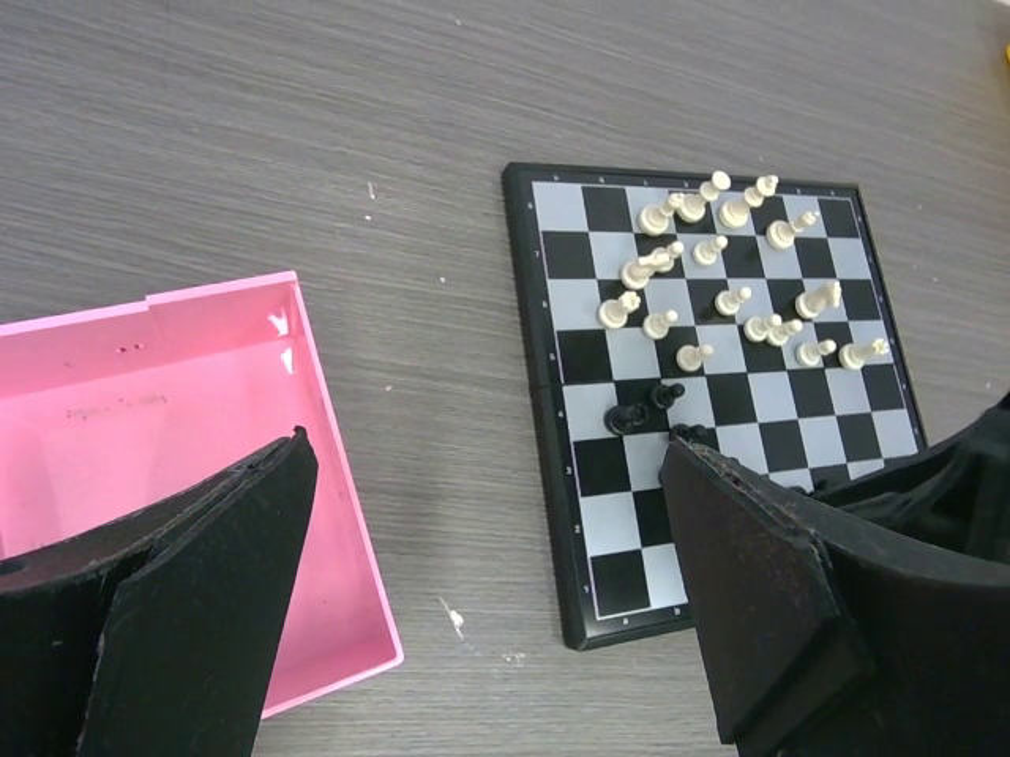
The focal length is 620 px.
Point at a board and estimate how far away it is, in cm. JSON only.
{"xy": [826, 425], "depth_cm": 39.8}
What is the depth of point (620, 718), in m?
0.331
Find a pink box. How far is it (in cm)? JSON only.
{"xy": [131, 401], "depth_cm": 29.7}
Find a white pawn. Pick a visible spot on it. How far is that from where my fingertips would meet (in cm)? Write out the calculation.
Where the fingertips would meet: pixel (492, 457), depth ≈ 14.9 cm
White pawn: pixel (783, 232), depth ≈ 41.6 cm
Forward = object depth - fingertip depth = 41.6 - 14.9 = 26.7 cm
Right of the fingertips ≈ 19.1 cm
Down from the fingertips ≈ -11.9 cm
Straight-line distance = √(forward² + right² + down²) = √(26.7² + 19.1² + (-11.9)²) = 34.9 cm
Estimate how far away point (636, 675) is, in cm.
33.9
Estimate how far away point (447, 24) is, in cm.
40.3
